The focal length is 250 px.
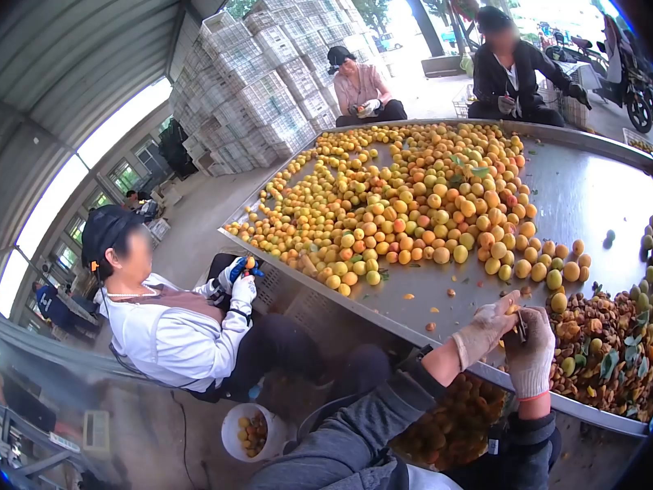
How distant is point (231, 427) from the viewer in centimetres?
75.1

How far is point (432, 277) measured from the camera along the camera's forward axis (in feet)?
2.024

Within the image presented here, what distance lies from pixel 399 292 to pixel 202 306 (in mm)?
633

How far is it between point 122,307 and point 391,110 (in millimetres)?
1758

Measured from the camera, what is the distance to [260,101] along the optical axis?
8.056 ft

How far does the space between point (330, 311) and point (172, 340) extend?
65.3cm

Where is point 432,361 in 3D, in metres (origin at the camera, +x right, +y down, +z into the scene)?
(0.143, 0.154, 0.287)

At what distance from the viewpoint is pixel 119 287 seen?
51.8 centimetres

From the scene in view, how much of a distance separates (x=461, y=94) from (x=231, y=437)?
287.6 centimetres

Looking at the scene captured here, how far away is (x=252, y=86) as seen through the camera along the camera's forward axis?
234.4 cm

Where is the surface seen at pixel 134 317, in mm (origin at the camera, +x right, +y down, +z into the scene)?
(-475, 180, 470)

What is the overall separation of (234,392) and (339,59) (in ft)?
6.243

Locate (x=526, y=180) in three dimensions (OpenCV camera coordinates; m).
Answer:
(0.696, -0.223, 0.645)

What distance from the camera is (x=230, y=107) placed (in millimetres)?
2561

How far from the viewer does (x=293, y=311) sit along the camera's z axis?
1.026 m

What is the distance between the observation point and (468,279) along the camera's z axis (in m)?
0.554

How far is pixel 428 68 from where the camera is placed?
324.1 centimetres
